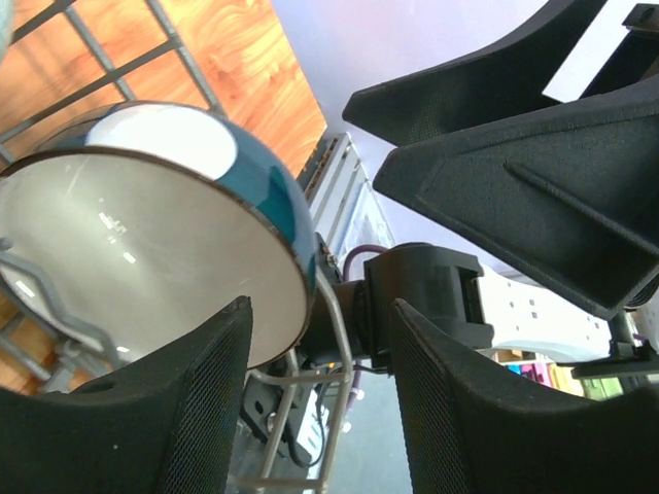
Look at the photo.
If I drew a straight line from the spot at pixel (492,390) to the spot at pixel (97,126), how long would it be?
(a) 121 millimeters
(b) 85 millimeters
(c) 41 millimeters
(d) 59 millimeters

(a) 121 millimeters

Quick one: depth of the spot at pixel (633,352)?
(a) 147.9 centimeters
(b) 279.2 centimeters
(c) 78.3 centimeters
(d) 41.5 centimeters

(d) 41.5 centimeters

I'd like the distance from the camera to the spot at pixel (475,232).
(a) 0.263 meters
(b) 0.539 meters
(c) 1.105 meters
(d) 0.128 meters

(d) 0.128 meters

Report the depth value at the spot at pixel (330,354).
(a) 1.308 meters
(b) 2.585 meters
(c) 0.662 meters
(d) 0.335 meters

(d) 0.335 meters

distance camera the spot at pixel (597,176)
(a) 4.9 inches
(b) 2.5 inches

(a) 4.9 inches

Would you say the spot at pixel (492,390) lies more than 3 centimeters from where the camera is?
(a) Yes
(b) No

(a) Yes

